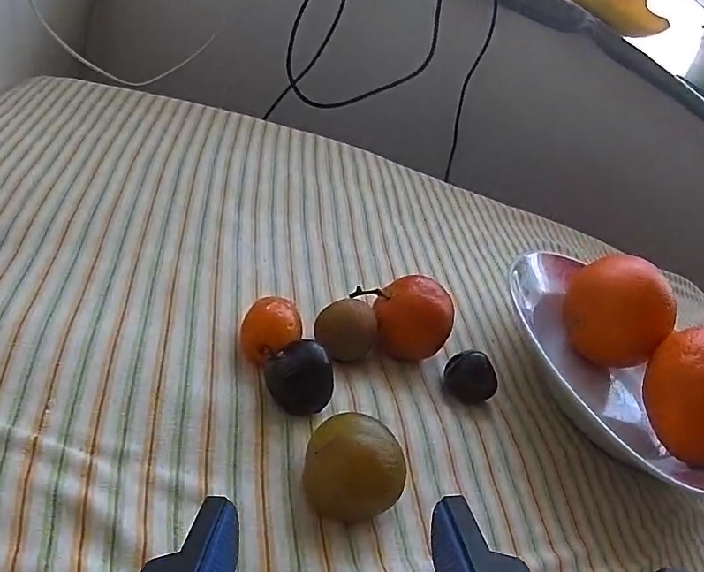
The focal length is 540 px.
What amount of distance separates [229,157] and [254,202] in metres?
0.049

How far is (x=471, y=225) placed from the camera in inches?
15.08

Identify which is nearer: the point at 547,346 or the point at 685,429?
the point at 685,429

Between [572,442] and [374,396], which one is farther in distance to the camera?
[572,442]

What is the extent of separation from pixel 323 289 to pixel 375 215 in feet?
0.296

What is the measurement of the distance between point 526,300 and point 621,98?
409 millimetres

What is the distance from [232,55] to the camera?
0.475m

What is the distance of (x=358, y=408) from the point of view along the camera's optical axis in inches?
7.97

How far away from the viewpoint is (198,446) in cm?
16.5

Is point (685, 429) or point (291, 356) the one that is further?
point (685, 429)

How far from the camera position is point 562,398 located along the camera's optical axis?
0.811 feet

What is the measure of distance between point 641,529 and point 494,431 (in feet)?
0.292

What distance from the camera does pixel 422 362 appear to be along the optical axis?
0.247 m

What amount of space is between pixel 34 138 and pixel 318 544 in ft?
0.895

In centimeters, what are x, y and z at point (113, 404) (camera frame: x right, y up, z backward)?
(-7.8, -3.7, -16.3)

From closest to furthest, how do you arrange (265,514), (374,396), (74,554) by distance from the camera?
(74,554)
(265,514)
(374,396)

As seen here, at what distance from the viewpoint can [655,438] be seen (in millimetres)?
259

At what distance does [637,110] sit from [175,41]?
0.503 meters

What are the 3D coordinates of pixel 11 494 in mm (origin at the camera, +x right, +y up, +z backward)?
(-96, -55, -122)

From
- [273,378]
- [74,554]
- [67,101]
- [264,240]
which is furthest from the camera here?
[67,101]

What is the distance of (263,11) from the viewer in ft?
1.505

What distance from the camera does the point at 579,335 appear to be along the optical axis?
28.1 cm

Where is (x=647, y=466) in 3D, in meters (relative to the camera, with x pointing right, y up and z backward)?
(0.123, -0.070, -0.191)
